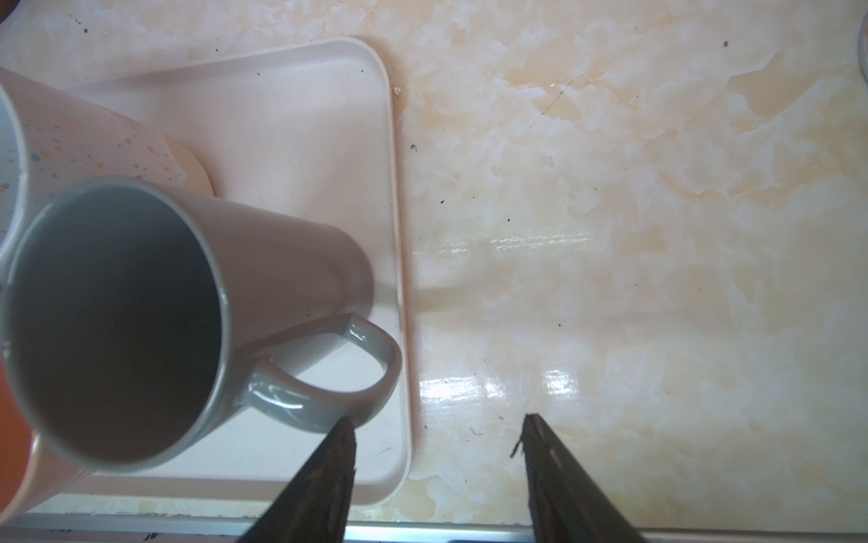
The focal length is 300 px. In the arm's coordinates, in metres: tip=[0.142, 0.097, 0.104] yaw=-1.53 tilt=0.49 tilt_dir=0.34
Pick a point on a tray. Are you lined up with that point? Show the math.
Tray: at (281, 117)
Where the gripper would land: (459, 344)
Error right in the image: about -0.116 m
Error up in the image: about 0.139 m
Image right, in the arm's axes = (cos(yaw), sin(yaw)) = (cos(-1.53), sin(-1.53)) = (0.041, -0.999)
Image up, in the arm's axes = (-sin(yaw), cos(yaw)) = (0.999, 0.041)
Move = error right * image right + error up * image up = -0.116 * (0.041, -0.999) + 0.139 * (0.999, 0.041) = (0.134, 0.122) m
Goal = tip + move = (0.142, 0.097) + (0.134, 0.122) = (0.276, 0.219) m
Length of the move = sqrt(0.134^2 + 0.122^2) = 0.181 m
Lined up (within 0.02 m)? 0.181 >= 0.02, so no
